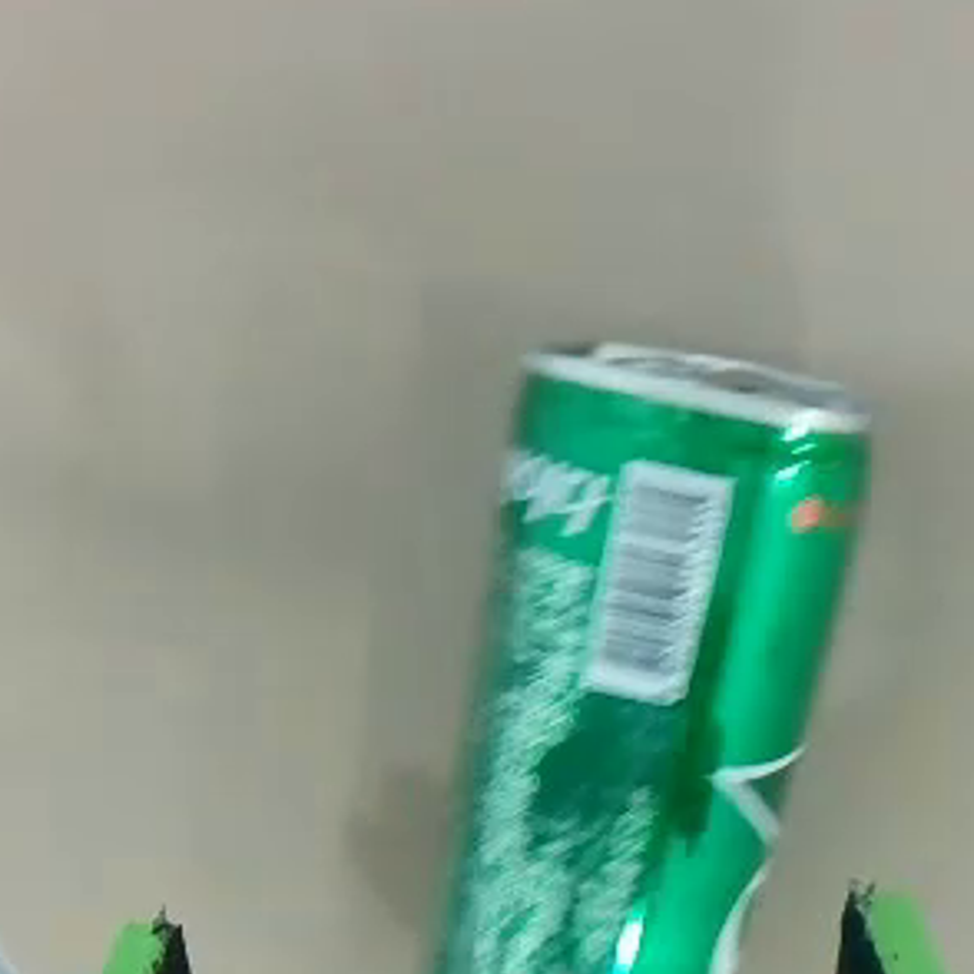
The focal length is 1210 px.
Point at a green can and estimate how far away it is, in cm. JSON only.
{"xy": [684, 488], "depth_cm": 15.1}
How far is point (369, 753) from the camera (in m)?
0.23
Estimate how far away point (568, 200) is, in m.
0.20
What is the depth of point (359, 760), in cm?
22.7
